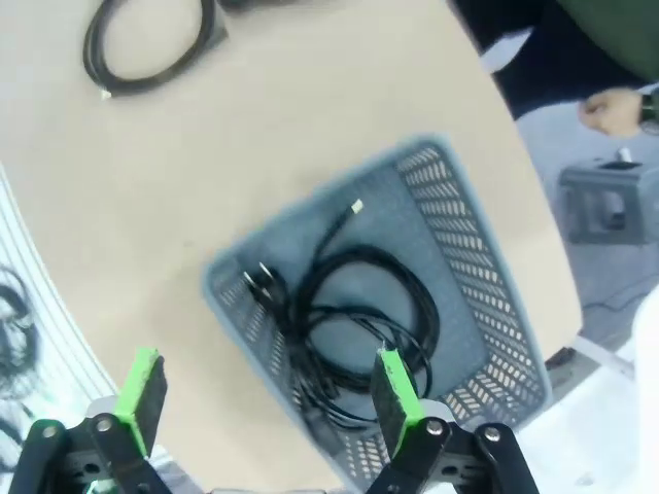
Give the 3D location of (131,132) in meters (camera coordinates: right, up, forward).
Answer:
(-0.221, 0.139, 0.362)

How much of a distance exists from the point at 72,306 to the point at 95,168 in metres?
0.169

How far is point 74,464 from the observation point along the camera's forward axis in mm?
73

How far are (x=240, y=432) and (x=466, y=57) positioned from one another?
0.540 metres

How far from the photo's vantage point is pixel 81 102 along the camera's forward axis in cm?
34.7

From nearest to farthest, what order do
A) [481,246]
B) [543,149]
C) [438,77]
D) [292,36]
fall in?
[481,246], [292,36], [438,77], [543,149]

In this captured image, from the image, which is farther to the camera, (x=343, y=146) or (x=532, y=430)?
(x=532, y=430)

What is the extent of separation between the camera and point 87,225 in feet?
1.212

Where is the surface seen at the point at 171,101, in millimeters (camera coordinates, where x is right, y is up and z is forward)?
(-174, 171, 363)

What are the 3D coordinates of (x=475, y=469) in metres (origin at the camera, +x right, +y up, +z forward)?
(0.038, -0.056, 0.082)

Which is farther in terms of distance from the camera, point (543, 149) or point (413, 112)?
point (543, 149)

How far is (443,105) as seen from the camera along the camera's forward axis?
0.397 meters

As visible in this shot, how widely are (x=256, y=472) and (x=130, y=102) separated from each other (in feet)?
1.587

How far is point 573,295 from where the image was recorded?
451 mm

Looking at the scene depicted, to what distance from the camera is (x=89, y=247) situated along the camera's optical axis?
14.69 inches

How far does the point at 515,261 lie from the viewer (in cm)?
43.3

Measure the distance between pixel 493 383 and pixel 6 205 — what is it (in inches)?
31.68

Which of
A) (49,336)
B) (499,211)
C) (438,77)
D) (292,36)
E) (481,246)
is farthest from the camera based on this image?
(49,336)

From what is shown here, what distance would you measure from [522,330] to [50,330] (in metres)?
0.704

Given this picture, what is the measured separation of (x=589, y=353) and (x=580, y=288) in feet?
2.300

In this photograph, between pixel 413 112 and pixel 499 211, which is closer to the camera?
pixel 413 112

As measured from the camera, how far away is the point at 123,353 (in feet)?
1.294

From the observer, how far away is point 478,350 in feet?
1.441
